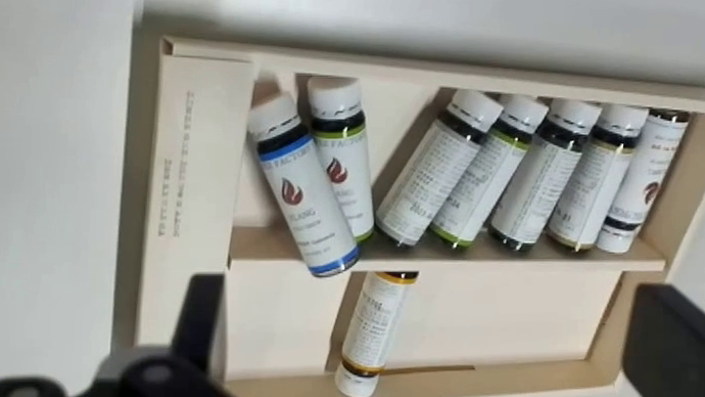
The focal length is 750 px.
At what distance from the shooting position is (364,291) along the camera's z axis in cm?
37.3

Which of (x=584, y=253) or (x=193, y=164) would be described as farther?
(x=584, y=253)

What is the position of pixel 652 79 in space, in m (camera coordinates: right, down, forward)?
(0.149, -0.059, 0.390)

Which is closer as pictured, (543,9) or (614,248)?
(543,9)

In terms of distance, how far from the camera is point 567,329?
453mm

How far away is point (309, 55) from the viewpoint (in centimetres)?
29.8

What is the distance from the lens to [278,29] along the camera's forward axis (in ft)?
1.013

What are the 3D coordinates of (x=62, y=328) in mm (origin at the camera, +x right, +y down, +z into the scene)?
(-134, 60, 337)

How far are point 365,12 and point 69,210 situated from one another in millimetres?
151

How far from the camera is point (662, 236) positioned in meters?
0.420

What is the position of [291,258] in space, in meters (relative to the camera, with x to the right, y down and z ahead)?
(-0.028, 0.027, 0.339)

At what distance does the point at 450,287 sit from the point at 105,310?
0.179m

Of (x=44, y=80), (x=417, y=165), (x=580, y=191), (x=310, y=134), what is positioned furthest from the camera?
(x=580, y=191)

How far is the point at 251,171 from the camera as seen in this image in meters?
0.332

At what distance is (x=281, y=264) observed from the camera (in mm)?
339

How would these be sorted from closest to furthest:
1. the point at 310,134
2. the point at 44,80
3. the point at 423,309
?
the point at 44,80, the point at 310,134, the point at 423,309

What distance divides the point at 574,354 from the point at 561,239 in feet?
0.355

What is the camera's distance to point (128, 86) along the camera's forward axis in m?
0.297

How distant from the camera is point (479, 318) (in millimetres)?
424

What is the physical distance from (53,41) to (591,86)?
0.232 meters

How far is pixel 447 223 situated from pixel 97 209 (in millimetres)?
161

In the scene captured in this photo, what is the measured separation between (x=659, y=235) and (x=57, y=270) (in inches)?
12.31

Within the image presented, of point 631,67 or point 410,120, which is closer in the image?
point 410,120
